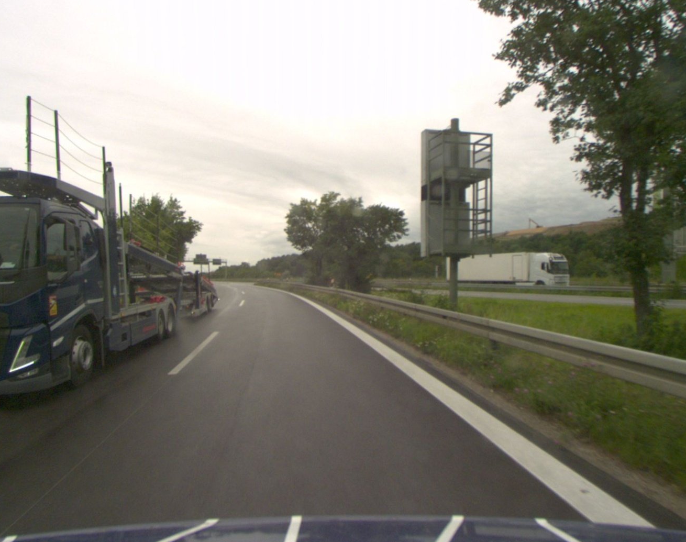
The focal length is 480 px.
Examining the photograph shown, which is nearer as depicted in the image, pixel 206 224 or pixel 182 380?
pixel 182 380

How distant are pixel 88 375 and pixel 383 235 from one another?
108 feet

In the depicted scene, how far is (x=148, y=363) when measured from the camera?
30.4 feet

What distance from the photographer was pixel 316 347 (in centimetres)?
1051

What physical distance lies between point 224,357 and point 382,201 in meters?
29.0

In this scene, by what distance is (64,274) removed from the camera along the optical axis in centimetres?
589

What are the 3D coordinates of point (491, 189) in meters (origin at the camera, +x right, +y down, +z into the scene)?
(3.82, -2.16, 13.21)

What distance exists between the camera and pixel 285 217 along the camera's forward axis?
43.8m

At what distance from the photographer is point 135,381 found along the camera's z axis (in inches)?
303

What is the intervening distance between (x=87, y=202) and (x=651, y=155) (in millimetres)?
9970

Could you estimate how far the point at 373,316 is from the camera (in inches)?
537

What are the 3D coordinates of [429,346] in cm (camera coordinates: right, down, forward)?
(155, 143, 919)

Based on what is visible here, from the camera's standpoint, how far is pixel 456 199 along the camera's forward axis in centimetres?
1361

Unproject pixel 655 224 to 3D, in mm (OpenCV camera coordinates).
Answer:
(5669, -837, 9459)

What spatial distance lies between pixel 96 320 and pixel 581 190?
9380 mm

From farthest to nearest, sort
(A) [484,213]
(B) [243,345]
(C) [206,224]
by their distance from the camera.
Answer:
(C) [206,224]
(A) [484,213]
(B) [243,345]

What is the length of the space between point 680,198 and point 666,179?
2.32ft

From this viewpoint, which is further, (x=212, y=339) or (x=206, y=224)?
(x=206, y=224)

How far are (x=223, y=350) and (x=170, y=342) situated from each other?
7.46 feet

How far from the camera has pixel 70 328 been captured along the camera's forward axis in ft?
20.2

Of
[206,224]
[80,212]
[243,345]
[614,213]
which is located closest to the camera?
[80,212]

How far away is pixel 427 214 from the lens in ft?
45.5

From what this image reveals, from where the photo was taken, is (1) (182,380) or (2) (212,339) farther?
(2) (212,339)
